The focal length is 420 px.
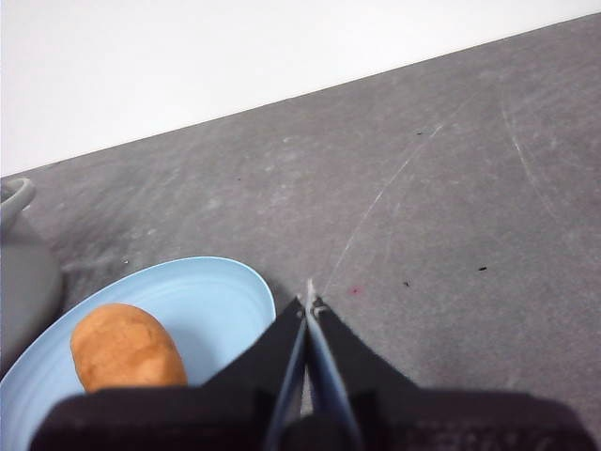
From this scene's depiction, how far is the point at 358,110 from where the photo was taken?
607mm

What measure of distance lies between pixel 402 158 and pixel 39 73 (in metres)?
0.679

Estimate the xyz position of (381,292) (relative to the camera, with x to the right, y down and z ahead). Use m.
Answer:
(0.052, 0.049, 0.301)

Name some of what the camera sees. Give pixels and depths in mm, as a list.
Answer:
- steamer [23, 272]: 333 mm
- dark grey counter [441, 178]: 398 mm
- orange-brown potato [127, 349]: 242 mm
- light-blue plate [207, 297]: 343 mm

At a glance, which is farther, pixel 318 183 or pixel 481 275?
pixel 318 183

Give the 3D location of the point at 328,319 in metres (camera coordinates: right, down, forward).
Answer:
(0.005, 0.025, 0.109)

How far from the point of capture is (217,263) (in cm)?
34.7

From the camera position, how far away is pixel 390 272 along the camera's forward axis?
0.316 meters

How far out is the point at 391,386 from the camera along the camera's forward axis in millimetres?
79

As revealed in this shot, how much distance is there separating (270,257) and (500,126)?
27.9 centimetres

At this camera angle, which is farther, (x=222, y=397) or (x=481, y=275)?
(x=481, y=275)

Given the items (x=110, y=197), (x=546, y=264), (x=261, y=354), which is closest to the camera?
(x=261, y=354)

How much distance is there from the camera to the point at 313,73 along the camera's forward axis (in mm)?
740

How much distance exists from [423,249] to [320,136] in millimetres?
290

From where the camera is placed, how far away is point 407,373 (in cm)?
24.4

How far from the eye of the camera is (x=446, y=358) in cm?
24.4

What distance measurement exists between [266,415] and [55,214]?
0.642 m

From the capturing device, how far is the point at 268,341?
0.096m
